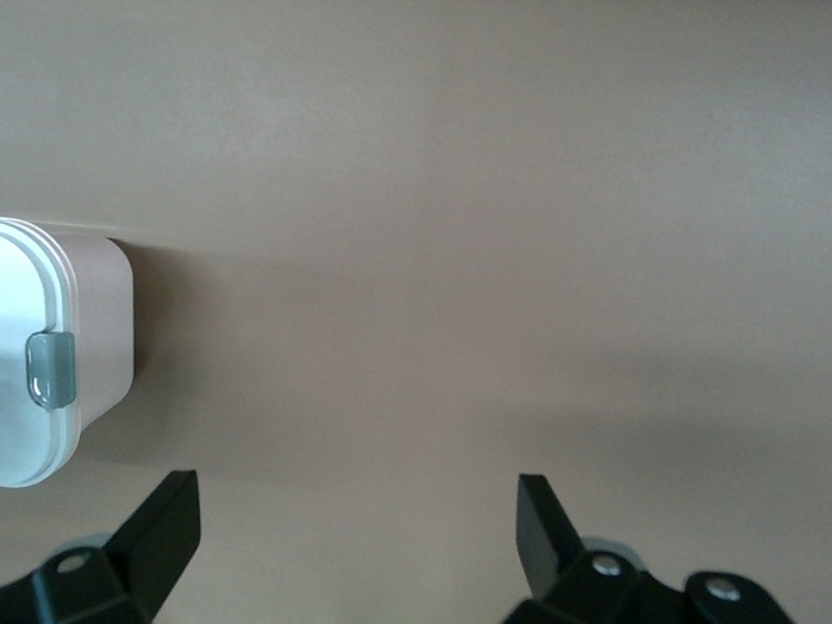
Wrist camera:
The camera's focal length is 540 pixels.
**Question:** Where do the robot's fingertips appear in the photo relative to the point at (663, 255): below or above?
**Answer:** Below

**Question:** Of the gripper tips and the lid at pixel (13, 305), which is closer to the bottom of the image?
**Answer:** The gripper tips

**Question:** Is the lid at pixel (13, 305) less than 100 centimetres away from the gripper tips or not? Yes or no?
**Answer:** Yes

